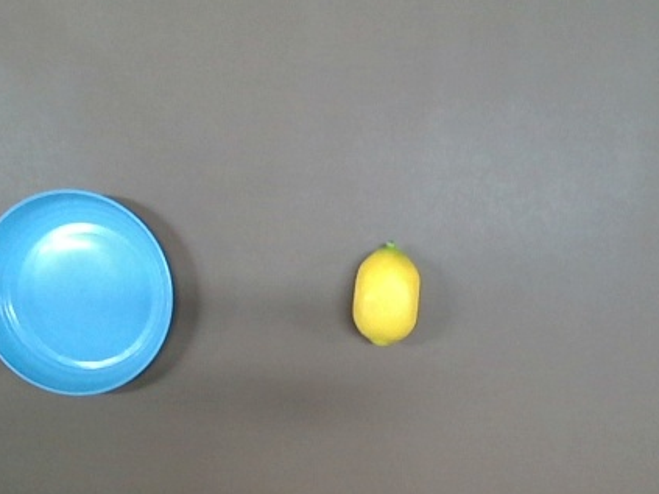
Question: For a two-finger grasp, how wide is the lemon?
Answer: It measures about 5.6 centimeters.

